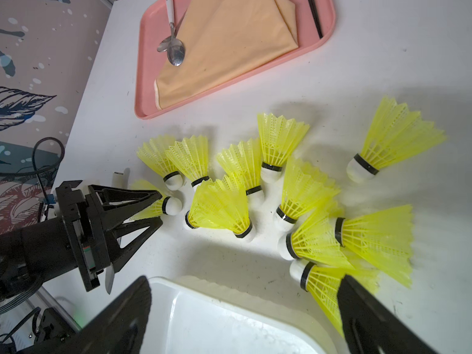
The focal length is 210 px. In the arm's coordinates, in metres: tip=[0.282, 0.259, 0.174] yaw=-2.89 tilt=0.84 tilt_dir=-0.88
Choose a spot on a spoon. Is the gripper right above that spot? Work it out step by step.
Spoon: pixel (175, 52)
Where the gripper would land: (298, 256)
Error right in the image ≈ -0.198 m
Error up in the image ≈ 0.320 m
Image right, in the arm's axes = (cos(yaw), sin(yaw)) = (cos(-2.89), sin(-2.89)) = (-0.969, -0.249)
Image up, in the arm's axes = (-sin(yaw), cos(yaw)) = (0.249, -0.969)
Move = error right × image right + error up × image up = -0.198 × (-0.969, -0.249) + 0.320 × (0.249, -0.969) = (0.272, -0.261) m
Goal = tip + move = (0.282, 0.259) + (0.272, -0.261) = (0.554, -0.002) m
Length of the move = √(0.272² + (-0.261)²) = 0.377 m
Lined up (within 0.02 m)? 0.377 ≥ 0.02, so no
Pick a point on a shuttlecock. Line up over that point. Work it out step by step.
Shuttlecock: pixel (401, 135)
Where the gripper would land: (298, 256)
Error right in the image ≈ 0.106 m
Error up in the image ≈ 0.108 m
Image right, in the arm's axes = (cos(yaw), sin(yaw)) = (cos(-2.89), sin(-2.89)) = (-0.969, -0.249)
Image up, in the arm's axes = (-sin(yaw), cos(yaw)) = (0.249, -0.969)
Move = error right × image right + error up × image up = 0.106 × (-0.969, -0.249) + 0.108 × (0.249, -0.969) = (-0.076, -0.131) m
Goal = tip + move = (0.282, 0.259) + (-0.076, -0.131) = (0.206, 0.128) m
Length of the move = √((-0.076)² + (-0.131)²) = 0.151 m
Lined up before the move (within 0.02 m)? 0.151 ≥ 0.02, so no
